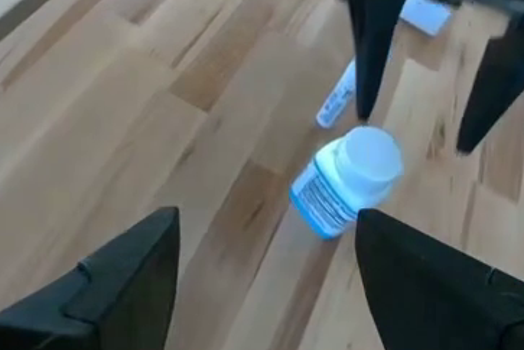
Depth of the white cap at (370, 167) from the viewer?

11.0 inches, roughly.

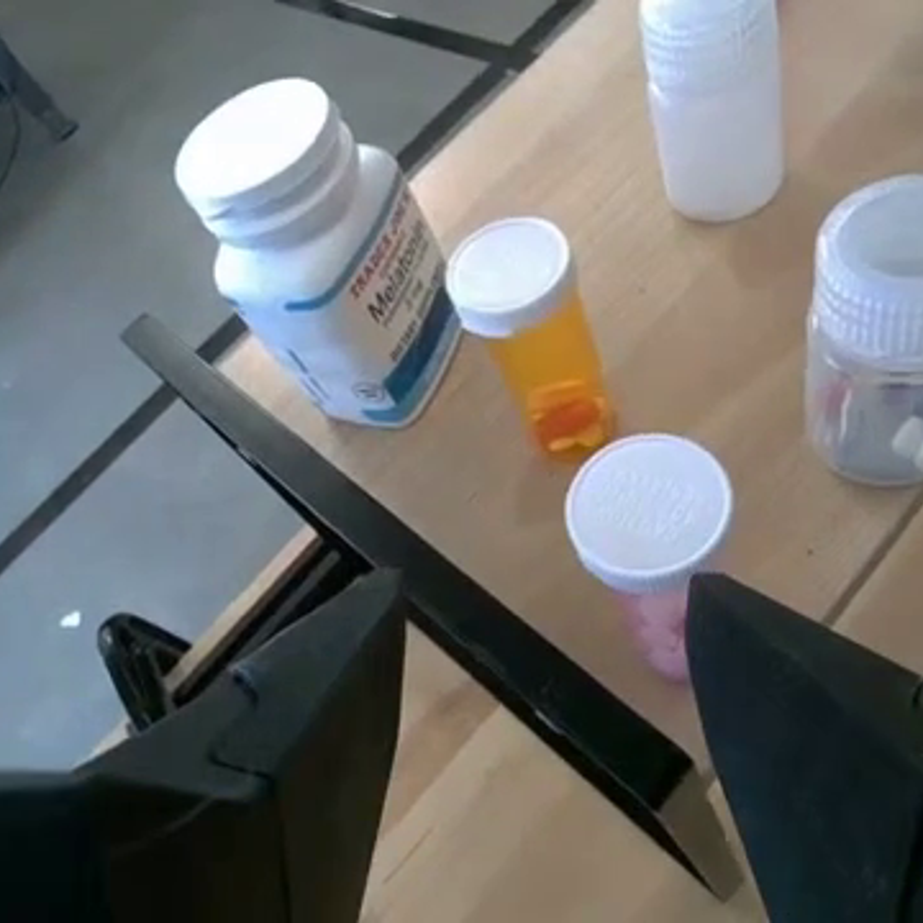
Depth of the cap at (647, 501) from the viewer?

5.2 inches, roughly.

